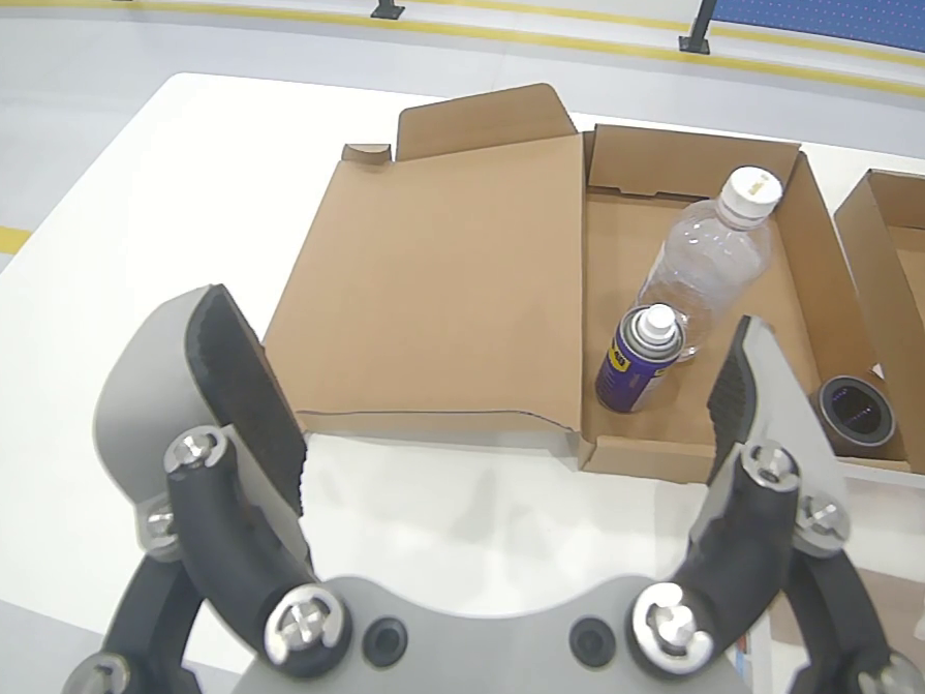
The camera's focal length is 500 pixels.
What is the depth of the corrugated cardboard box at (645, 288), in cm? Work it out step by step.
True span ≈ 49.3 cm
Endpoints: (306, 239), (861, 320)
Apparent span = sqrt((861 - 306)^2 + (320 - 239)^2) = 561 px
Depth = focal length * true span / apparent span = 500 * 49.3 / 561 = 43.9 cm
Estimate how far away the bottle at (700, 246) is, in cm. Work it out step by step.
True span ≈ 6.1 cm
Endpoints: (674, 225), (747, 284)
Apparent span = sqrt((747 - 674)^2 + (284 - 225)^2) = 94 px
Depth = focal length * true span / apparent span = 500 * 6.1 / 94 = 32.4 cm
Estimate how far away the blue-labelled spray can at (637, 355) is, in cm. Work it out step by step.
True span ≈ 4.0 cm
Endpoints: (613, 338), (662, 374)
Apparent span = sqrt((662 - 613)^2 + (374 - 338)^2) = 61 px
Depth = focal length * true span / apparent span = 500 * 4.0 / 61 = 32.8 cm
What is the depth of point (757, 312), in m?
0.45
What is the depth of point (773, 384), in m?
0.10
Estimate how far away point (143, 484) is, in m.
0.09
